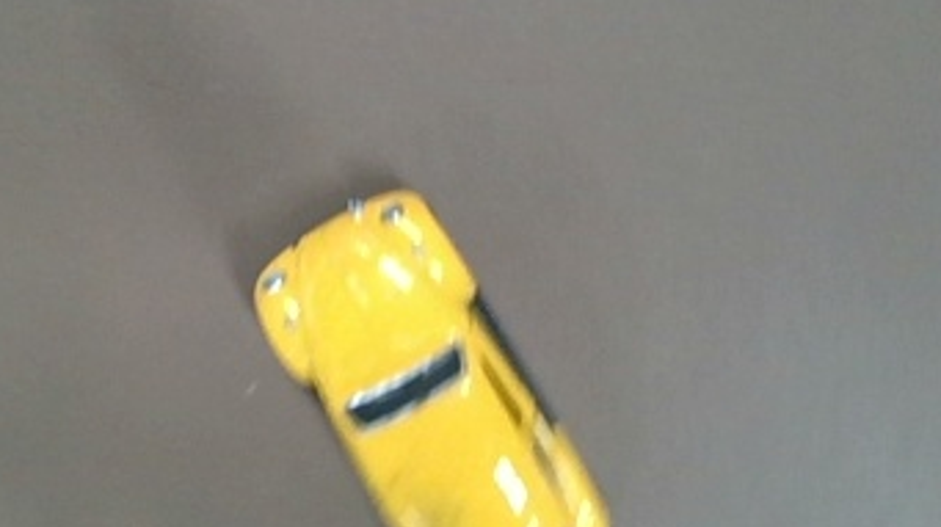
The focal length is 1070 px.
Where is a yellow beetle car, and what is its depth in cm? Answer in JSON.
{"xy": [373, 315], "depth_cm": 22.9}
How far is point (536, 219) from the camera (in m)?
0.254
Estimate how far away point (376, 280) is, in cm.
23.0
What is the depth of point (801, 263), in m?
0.251
